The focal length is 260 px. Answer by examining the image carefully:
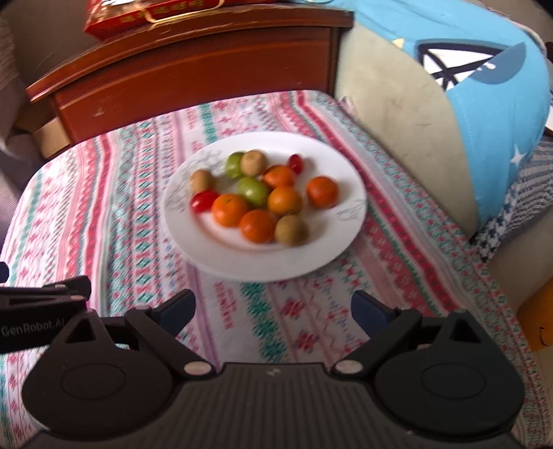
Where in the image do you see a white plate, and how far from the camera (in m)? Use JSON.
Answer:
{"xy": [321, 255], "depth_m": 0.207}

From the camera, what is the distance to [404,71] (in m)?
0.242

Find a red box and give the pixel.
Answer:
(145,13)

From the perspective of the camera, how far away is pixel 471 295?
18.0 centimetres

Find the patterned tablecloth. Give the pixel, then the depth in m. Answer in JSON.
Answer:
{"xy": [103, 214], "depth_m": 0.253}

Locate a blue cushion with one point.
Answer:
[484,103]

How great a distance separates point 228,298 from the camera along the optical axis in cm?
19.8

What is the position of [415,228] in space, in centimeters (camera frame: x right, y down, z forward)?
(14.3, -0.4, 23.1)

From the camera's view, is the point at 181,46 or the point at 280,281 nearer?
the point at 280,281

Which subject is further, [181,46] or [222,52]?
[222,52]

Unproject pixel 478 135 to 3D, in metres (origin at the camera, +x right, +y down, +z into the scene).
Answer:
(0.202, -0.095, 0.181)

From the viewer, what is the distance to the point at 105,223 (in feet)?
0.802

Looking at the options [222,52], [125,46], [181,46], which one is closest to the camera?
[125,46]

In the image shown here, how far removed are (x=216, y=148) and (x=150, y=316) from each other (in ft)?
0.815

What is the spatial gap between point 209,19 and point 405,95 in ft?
0.873

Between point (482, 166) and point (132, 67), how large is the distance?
0.436 meters

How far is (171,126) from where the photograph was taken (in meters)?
0.337

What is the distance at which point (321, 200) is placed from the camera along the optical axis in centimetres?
23.4

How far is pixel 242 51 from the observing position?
0.296m

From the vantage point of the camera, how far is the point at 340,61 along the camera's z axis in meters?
0.356

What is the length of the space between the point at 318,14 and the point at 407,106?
18.7 centimetres
